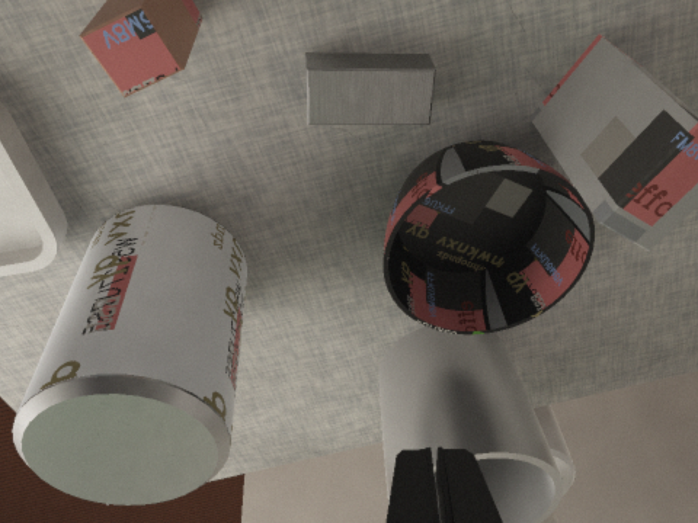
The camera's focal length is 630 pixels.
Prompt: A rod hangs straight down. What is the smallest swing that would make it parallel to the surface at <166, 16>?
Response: 0°

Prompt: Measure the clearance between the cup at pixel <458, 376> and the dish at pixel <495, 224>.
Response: 0.03 metres

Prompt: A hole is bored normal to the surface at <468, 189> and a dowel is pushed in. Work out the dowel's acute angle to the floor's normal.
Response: 0°

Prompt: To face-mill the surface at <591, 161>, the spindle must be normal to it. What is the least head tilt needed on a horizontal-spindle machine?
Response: 0°

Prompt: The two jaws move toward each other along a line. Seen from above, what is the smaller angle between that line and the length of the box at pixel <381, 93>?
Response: 3°

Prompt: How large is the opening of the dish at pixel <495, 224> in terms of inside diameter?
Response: 0.09 metres

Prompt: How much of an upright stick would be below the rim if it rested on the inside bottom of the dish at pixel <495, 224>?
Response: 0.03 metres

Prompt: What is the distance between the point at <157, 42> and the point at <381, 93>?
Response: 0.09 metres

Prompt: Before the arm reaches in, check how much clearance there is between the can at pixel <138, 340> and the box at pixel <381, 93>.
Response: 0.07 metres

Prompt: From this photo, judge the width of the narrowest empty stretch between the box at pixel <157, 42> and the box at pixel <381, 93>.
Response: 0.04 metres

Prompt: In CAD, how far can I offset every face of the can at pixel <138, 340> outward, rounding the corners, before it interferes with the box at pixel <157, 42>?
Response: 0.07 metres

